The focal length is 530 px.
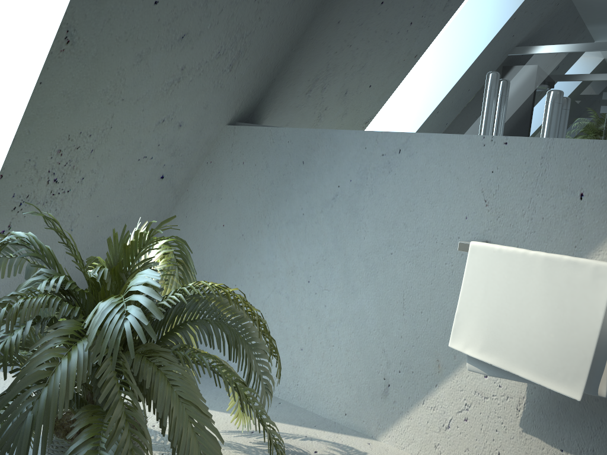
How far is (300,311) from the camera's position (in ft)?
7.63

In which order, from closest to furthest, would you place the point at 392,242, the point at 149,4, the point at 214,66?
the point at 149,4 → the point at 392,242 → the point at 214,66

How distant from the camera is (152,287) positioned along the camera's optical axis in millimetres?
1300

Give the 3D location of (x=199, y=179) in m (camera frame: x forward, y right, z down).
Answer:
(2.68, -0.53, -0.25)

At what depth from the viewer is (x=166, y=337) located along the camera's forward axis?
1.50m

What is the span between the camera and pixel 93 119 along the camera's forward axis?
2.06 meters

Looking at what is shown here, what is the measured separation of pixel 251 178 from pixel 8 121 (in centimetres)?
101

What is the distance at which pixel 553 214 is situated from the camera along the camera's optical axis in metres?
1.71

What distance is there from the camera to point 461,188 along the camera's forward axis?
1.88m

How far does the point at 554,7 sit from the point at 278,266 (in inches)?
57.9

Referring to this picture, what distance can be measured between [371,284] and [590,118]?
38.3 inches

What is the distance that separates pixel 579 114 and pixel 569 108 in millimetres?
39

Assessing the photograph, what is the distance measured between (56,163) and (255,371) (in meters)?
1.21

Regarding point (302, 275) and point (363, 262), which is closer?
point (363, 262)

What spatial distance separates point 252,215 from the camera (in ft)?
8.13

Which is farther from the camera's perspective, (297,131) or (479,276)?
(297,131)

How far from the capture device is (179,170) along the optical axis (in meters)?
2.60

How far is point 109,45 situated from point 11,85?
1.29ft

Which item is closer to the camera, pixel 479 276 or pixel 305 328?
pixel 479 276

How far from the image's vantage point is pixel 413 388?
2.01 meters

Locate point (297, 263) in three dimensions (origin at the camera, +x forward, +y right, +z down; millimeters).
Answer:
(2326, -25, 161)

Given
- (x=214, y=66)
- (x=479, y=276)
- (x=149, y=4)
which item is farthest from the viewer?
(x=214, y=66)

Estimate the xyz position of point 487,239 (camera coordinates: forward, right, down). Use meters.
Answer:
(1.83, 0.64, 0.04)
